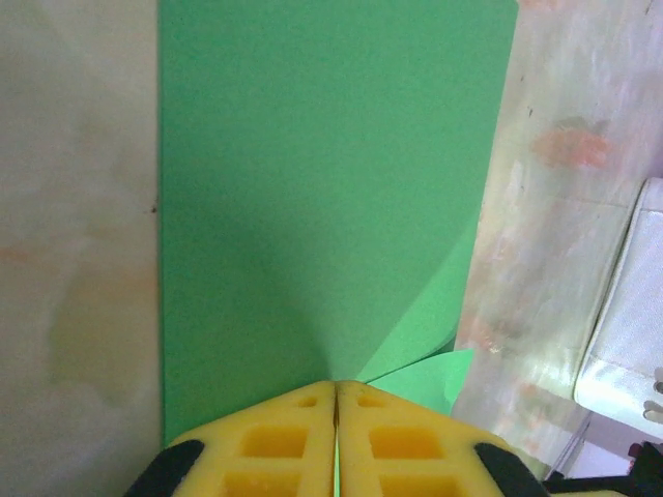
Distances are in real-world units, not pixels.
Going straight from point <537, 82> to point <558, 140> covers 4 cm.
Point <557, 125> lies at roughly 17 cm from the camera.
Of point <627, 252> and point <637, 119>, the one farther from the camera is point <627, 252>.
